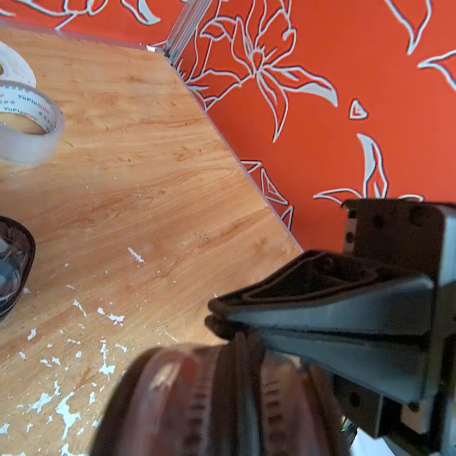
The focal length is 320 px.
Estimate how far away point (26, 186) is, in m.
0.40
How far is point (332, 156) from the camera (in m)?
0.72
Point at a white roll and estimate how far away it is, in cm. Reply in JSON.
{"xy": [10, 97], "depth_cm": 41.2}
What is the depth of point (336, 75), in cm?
67.1
